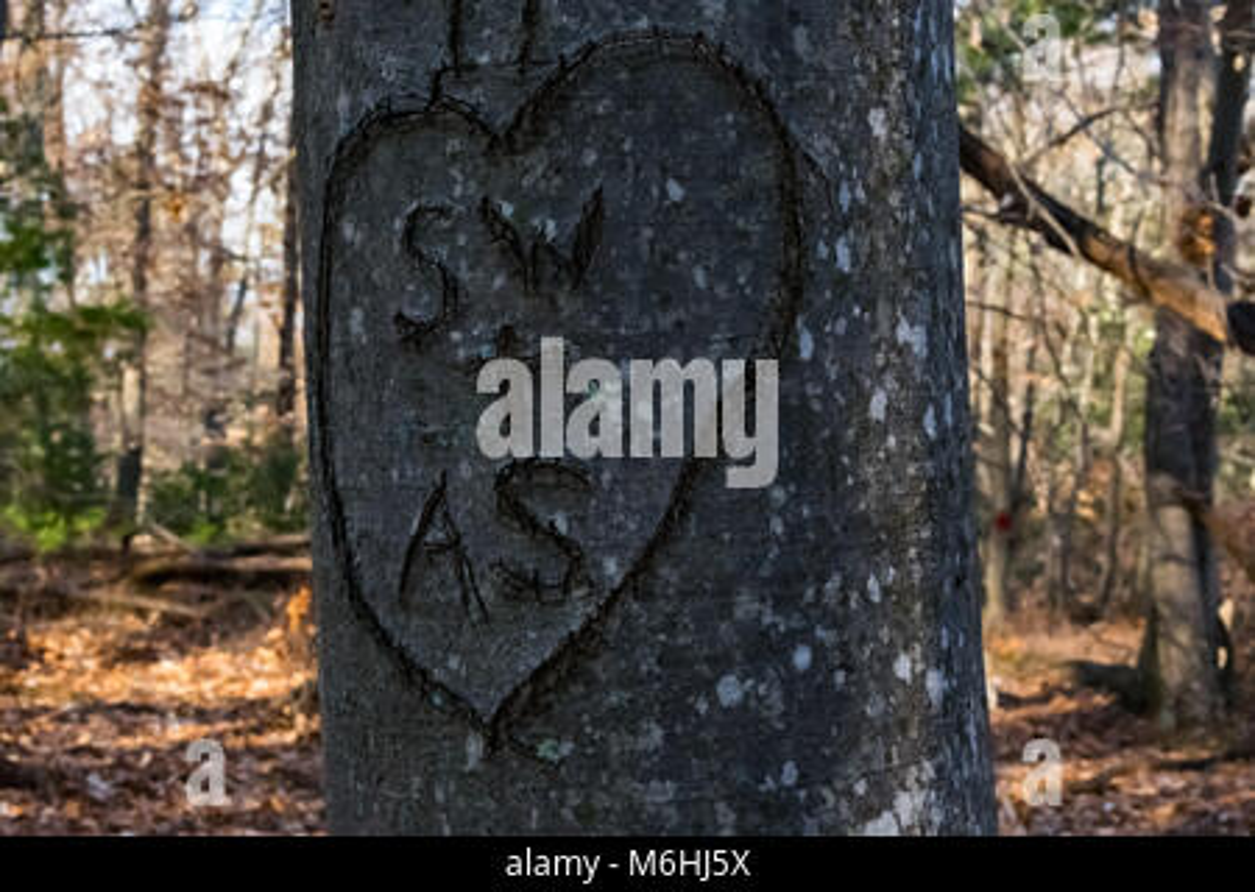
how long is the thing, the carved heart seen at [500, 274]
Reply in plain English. The estimated length of the carved heart seen at [500, 274] is 29.0 cm.
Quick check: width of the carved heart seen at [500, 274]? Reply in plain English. In reality, the carved heart seen at [500, 274] is 20.0 cm wide.
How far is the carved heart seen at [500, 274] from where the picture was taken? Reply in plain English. The distance between the lens and the carved heart seen at [500, 274] is 95.7 cm.
